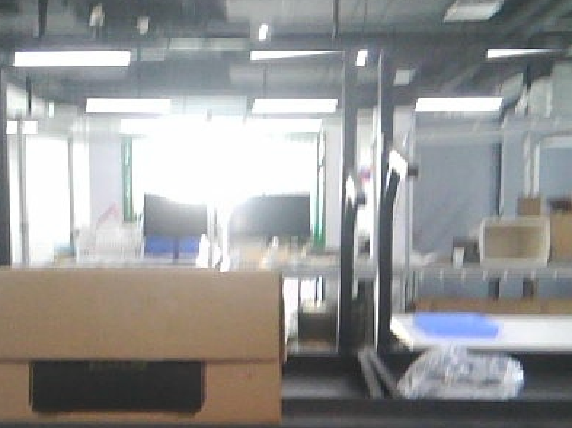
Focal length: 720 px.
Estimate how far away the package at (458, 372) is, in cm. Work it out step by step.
True size ≈ 27.5 cm
Endpoints: (405, 372), (523, 372)
Size in the image = 523 − 405 = 118 px
Depth = focal length × true size / size in the image = 720 × 27.5 / 118 = 167.8 cm
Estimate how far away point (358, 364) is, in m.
1.979
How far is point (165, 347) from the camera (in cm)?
103.9
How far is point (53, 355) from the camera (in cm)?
104.7
